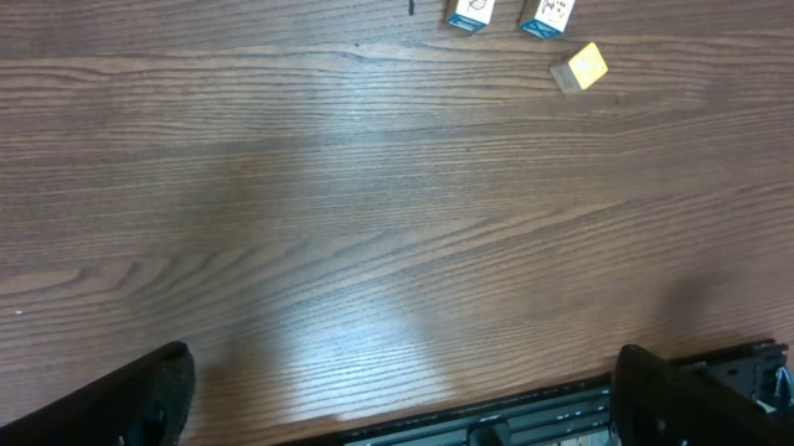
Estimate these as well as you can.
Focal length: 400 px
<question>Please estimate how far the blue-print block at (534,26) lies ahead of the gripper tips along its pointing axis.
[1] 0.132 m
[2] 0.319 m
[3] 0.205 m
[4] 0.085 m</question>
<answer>[2]</answer>
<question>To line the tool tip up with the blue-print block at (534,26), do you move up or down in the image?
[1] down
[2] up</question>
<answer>[2]</answer>
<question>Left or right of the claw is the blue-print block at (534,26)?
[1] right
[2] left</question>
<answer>[1]</answer>
